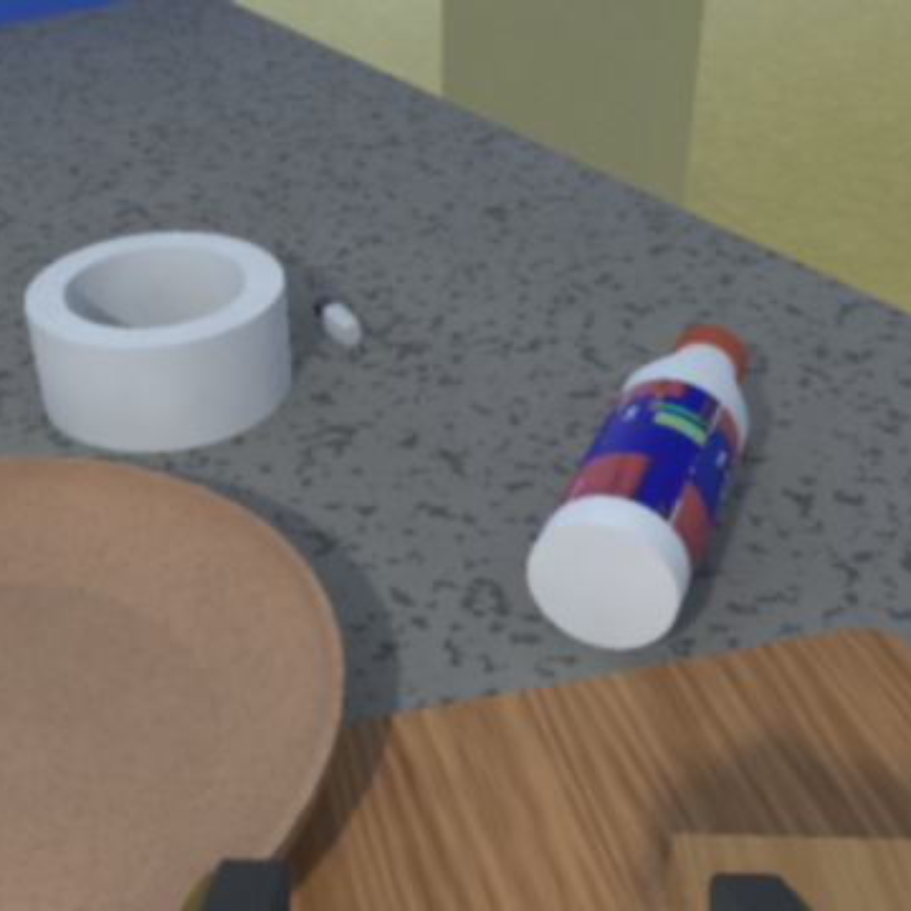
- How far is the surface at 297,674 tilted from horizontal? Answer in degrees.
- 34°.
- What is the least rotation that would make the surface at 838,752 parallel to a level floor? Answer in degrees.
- 0°.
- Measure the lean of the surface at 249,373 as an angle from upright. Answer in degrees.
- 0°.
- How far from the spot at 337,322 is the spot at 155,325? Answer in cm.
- 8 cm.
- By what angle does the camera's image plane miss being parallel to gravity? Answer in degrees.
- 34°.
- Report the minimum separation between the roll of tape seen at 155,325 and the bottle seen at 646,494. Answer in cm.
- 14 cm.
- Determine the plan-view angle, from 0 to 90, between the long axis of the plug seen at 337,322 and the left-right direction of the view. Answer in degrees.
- 59°.
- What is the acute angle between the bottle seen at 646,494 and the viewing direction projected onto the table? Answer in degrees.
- 21°.
